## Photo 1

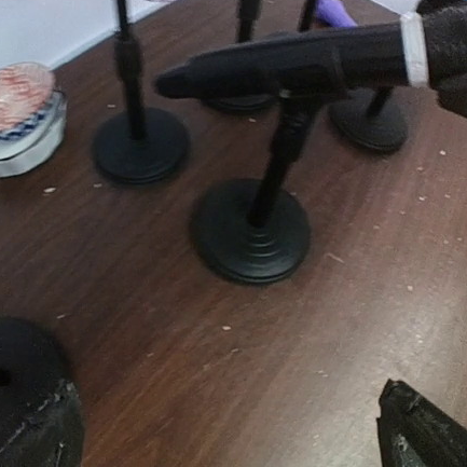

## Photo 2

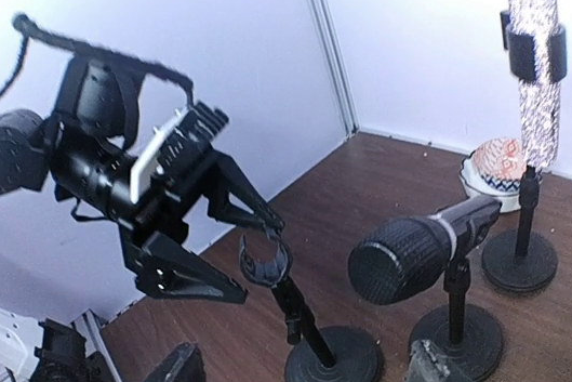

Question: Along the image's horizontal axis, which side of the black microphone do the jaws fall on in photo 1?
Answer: left

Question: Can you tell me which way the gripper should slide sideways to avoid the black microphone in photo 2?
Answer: left

